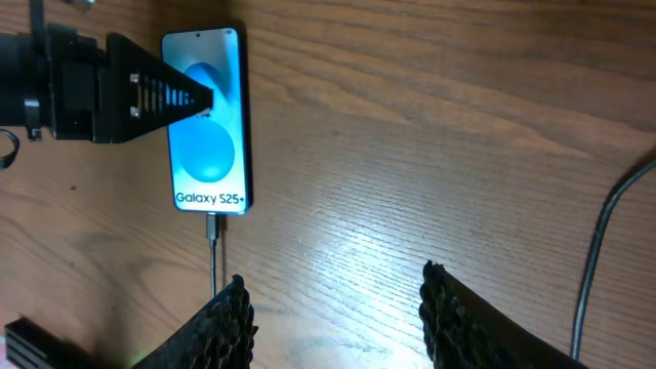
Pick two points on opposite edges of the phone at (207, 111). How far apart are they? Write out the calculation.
Physical size ≈ 15.7 cm
Edge pixels: (202, 29), (214, 213)
Size in the image = √((214 − 202)² + (213 − 29)²) = 184 px
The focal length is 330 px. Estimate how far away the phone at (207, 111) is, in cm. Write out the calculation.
Depth = focal length × physical size / size in the image = 330 × 15.7 / 184 = 28.2 cm
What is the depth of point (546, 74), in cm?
19.6
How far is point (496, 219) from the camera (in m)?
0.219
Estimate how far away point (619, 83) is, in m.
0.184
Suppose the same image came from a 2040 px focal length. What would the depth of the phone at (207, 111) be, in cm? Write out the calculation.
Depth = focal length × physical size / size in the image = 2040 × 15.7 / 184 = 174.1 cm
